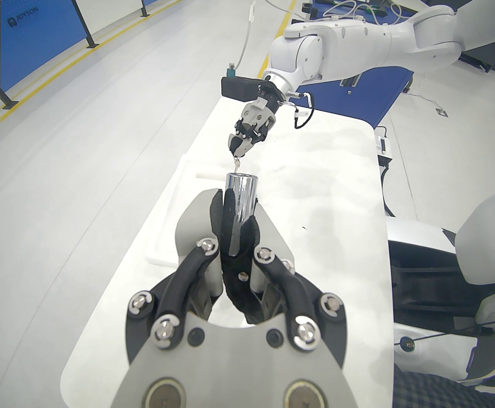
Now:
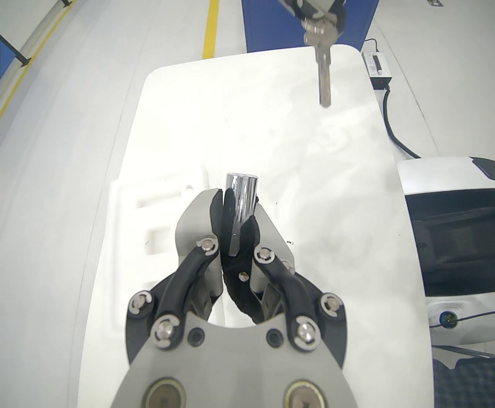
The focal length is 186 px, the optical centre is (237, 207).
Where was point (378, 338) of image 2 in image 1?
[356, 306]
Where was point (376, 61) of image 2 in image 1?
[382, 143]
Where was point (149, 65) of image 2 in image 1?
[202, 89]
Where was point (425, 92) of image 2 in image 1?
[417, 178]
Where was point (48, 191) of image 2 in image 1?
[76, 155]
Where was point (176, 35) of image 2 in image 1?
hidden
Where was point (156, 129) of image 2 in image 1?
[222, 131]
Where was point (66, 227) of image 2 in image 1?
[82, 191]
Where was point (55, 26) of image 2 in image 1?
[128, 28]
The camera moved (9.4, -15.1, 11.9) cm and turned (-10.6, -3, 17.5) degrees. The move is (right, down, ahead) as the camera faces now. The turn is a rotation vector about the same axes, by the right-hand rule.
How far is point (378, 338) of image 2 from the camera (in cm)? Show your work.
In image 1: (356, 306)
Lens distortion: too large to triangulate
Depth by eye ~ 26.6 cm
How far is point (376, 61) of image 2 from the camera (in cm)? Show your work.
In image 1: (382, 143)
Lens distortion: too large to triangulate
Depth by eye ~ 108.8 cm
